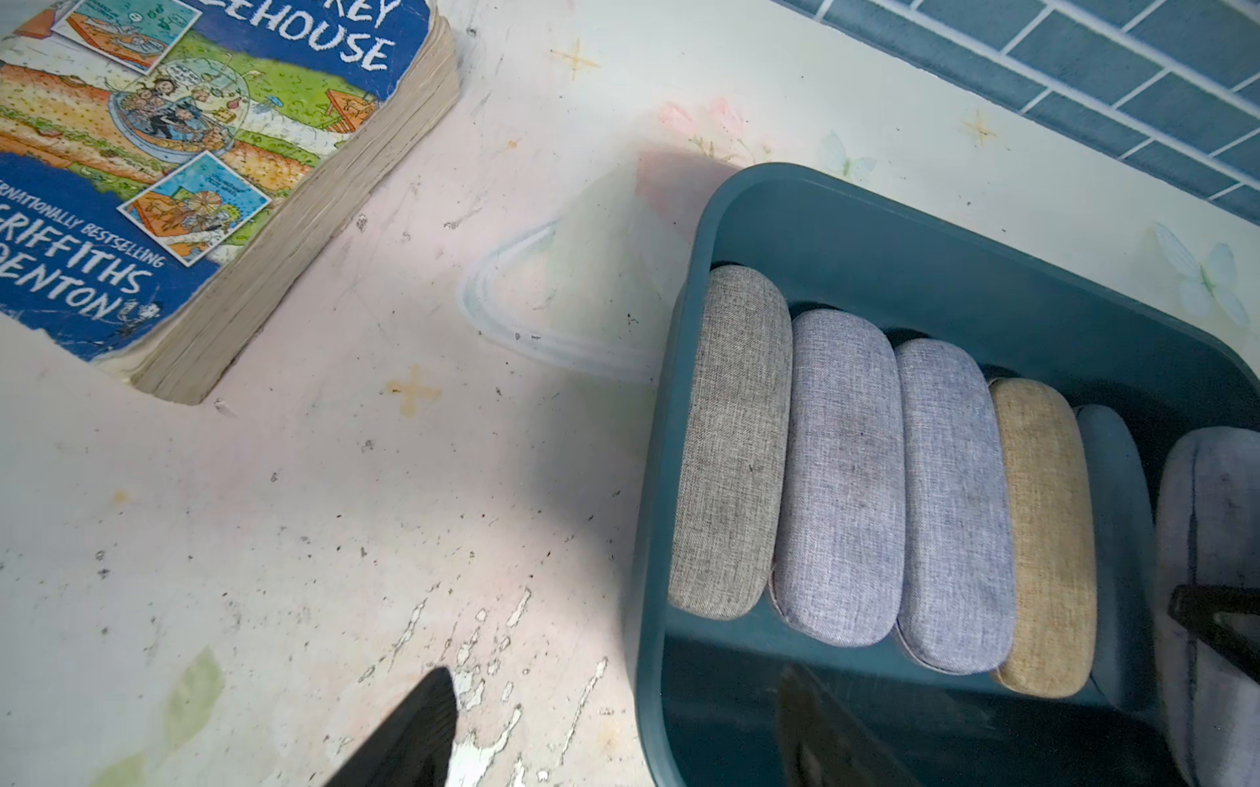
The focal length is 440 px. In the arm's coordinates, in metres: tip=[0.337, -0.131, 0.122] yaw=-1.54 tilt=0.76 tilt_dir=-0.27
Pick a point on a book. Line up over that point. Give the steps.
Book: pixel (207, 126)
Where the gripper would land: (550, 598)
Offset right in the picture: about -0.150 m
Offset up in the picture: about 0.179 m
Picture right, in the arm's axes = (cos(yaw), sin(yaw)) = (cos(-1.54), sin(-1.54)) = (0.031, -1.000)
Picture up, in the arm's axes = (-sin(yaw), cos(yaw)) = (1.000, 0.031)
Move = offset right * picture right + offset up * picture up = -0.150 * (0.031, -1.000) + 0.179 * (1.000, 0.031) = (0.174, 0.156) m
Goal = tip + move = (0.337, -0.131) + (0.174, 0.156) = (0.511, 0.025) m
Distance to move = sqrt(0.174^2 + 0.156^2) = 0.234 m
Lined up before the move (within 0.02 m)? 0.234 >= 0.02, so no
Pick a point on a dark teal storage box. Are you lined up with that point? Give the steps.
Dark teal storage box: pixel (850, 252)
Where the gripper would land: (550, 598)
Offset right in the picture: about 0.140 m
Offset up in the picture: about 0.157 m
Picture right, in the arm's axes = (cos(yaw), sin(yaw)) = (cos(-1.54), sin(-1.54)) = (0.031, -1.000)
Picture up, in the arm's axes = (-sin(yaw), cos(yaw)) = (1.000, 0.031)
Move = offset right * picture right + offset up * picture up = 0.140 * (0.031, -1.000) + 0.157 * (1.000, 0.031) = (0.161, -0.135) m
Goal = tip + move = (0.337, -0.131) + (0.161, -0.135) = (0.498, -0.266) m
Distance to move = sqrt(0.161^2 + (-0.135)^2) = 0.210 m
Lined up (within 0.02 m)? 0.210 >= 0.02, so no
